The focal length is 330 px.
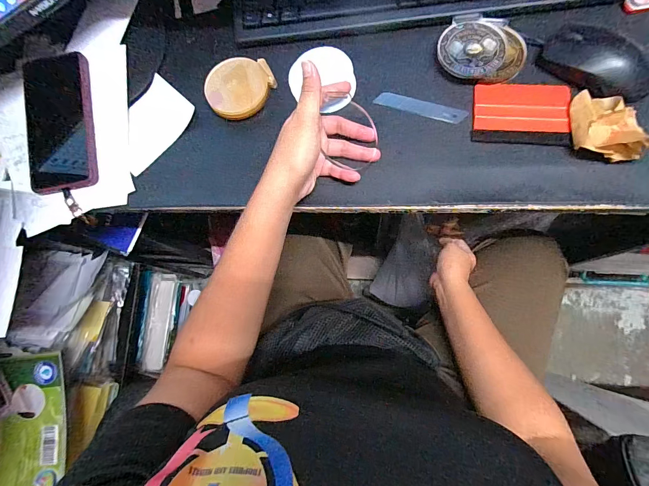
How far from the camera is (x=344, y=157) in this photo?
14.30 inches

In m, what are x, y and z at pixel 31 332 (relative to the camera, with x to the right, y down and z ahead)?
(-0.465, 0.142, 0.521)

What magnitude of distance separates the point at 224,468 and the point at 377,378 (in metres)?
0.194

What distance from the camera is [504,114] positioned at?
362mm

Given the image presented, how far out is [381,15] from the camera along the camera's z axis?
40.0cm

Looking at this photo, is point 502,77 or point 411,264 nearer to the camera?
point 502,77

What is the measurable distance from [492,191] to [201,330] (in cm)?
33.4

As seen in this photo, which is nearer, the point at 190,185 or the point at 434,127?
the point at 434,127

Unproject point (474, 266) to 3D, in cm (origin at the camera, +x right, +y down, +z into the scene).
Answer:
(23.6, 3.7, 51.8)

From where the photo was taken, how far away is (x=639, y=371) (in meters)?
0.866

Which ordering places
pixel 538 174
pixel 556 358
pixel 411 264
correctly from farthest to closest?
pixel 556 358 → pixel 411 264 → pixel 538 174

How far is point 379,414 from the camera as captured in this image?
31.0 cm

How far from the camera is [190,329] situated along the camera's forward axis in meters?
0.335

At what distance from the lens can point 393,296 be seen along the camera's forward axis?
29.20 inches

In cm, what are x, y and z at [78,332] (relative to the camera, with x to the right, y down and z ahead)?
(-43.4, 15.8, 57.8)

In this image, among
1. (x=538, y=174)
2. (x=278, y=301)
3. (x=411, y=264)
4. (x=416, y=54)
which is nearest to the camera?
(x=538, y=174)

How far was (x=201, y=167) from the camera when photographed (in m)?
0.417

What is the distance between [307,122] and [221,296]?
0.610ft

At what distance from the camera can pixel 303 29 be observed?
1.352 feet

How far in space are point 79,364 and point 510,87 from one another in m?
0.785

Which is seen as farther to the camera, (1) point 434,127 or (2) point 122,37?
(2) point 122,37

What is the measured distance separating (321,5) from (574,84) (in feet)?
1.009

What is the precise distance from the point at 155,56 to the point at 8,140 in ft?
0.687
